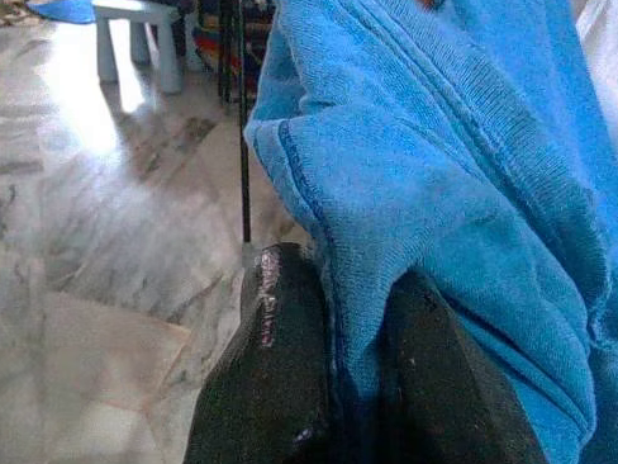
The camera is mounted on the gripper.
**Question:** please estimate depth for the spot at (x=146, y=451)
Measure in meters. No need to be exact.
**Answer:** About 0.86 m

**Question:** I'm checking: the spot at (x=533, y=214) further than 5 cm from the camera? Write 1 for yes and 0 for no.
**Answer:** 1

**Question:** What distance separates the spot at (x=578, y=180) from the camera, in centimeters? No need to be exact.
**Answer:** About 11 cm

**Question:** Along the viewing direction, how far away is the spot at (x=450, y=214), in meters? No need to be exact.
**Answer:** About 0.08 m

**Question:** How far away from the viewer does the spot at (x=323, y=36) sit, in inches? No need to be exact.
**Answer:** About 4 in

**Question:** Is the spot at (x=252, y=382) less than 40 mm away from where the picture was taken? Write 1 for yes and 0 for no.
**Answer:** 0

